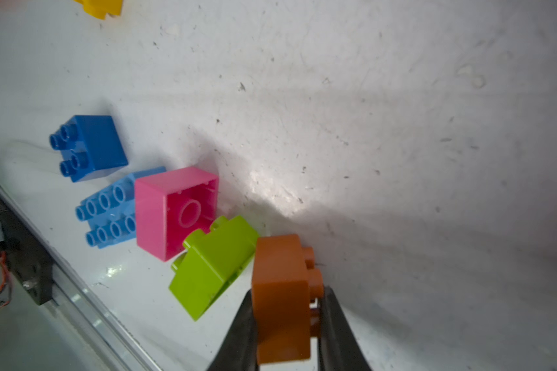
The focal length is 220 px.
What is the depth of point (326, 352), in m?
0.063
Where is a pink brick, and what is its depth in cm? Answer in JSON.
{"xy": [175, 195], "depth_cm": 9.2}
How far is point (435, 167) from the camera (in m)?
0.076
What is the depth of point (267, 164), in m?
0.100
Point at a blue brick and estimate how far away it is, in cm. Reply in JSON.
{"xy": [87, 141], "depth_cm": 12.5}
